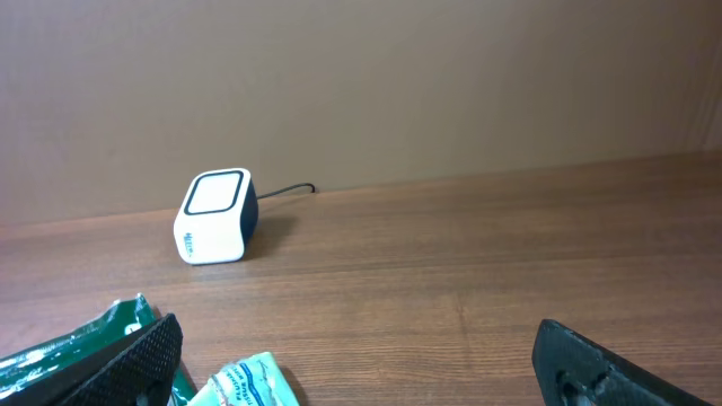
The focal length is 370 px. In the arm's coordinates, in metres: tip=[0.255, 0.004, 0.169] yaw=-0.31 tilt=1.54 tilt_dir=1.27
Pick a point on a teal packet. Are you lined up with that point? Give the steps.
Teal packet: pixel (241, 387)
Spot straight below the gripper: below the image
Gap right in the image ≈ -0.100 m
Gap up in the image ≈ 0.098 m
Image right, in the arm's axes = (cos(yaw), sin(yaw)) = (cos(-0.31), sin(-0.31)) = (0.952, -0.305)
Image up, in the arm's axes = (-sin(yaw), cos(yaw)) = (0.305, 0.952)
Move = gap right · image right + gap up · image up = -0.100 · (0.952, -0.305) + 0.098 · (0.305, 0.952) = (-0.065, 0.124) m
Goal = tip + move = (0.255, 0.004) + (-0.065, 0.124) = (0.190, 0.128) m
Distance to move = √((-0.065)² + 0.124²) = 0.140 m
Lined up (within 0.02 m)? 0.140 ≥ 0.02, so no
